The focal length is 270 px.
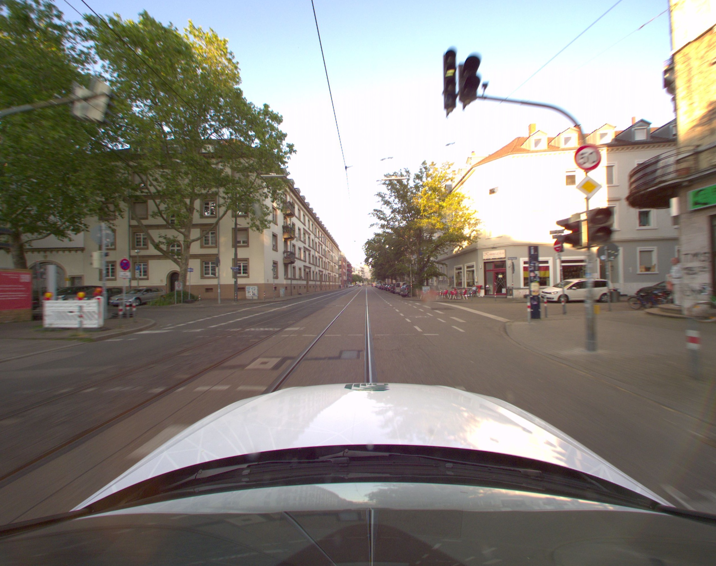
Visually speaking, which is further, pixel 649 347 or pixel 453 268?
pixel 453 268

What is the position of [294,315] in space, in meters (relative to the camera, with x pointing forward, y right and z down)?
(13.78, -3.54, 1.72)

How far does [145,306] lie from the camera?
2052 centimetres

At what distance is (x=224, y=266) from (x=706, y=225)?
3172 cm

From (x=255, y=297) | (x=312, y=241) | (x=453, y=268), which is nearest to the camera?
(x=255, y=297)

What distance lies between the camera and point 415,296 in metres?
28.3

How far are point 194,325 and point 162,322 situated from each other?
2547 mm

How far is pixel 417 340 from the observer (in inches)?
280

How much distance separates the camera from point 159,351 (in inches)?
252

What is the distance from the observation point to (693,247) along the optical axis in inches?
334

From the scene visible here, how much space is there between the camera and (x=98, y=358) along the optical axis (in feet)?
19.7

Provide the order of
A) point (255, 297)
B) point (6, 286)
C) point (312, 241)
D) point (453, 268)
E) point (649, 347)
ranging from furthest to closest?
point (312, 241), point (453, 268), point (255, 297), point (6, 286), point (649, 347)

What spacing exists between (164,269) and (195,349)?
27.1 m

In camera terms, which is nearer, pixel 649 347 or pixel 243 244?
pixel 649 347

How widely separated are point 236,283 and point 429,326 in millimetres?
20430

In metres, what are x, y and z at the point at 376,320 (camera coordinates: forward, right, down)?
(11.06, 0.55, 1.59)

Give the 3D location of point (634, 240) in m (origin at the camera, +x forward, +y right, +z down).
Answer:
(21.52, 21.84, -3.20)

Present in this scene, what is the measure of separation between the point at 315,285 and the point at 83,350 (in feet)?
158

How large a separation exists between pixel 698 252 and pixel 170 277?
120ft

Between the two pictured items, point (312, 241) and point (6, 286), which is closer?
point (6, 286)

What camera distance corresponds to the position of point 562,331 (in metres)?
7.74

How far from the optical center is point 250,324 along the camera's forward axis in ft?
35.5

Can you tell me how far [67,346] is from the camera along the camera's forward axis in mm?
7589
